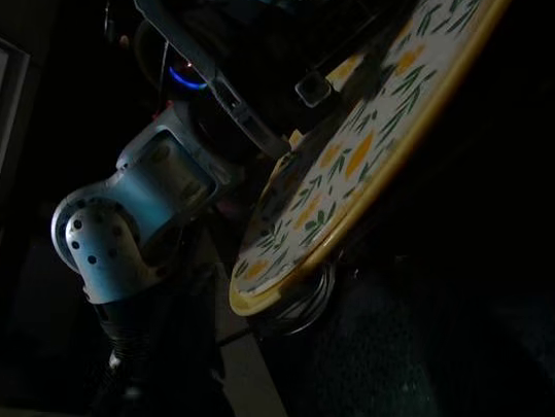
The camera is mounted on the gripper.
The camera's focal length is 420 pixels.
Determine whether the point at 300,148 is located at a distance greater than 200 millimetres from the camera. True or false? True
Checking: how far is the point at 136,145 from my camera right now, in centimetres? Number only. 23.4
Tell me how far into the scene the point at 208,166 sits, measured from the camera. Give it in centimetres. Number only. 23.4
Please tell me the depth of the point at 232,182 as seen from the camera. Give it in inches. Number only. 9.4
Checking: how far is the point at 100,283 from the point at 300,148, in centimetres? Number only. 14.2
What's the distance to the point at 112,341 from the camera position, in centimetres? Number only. 25.4
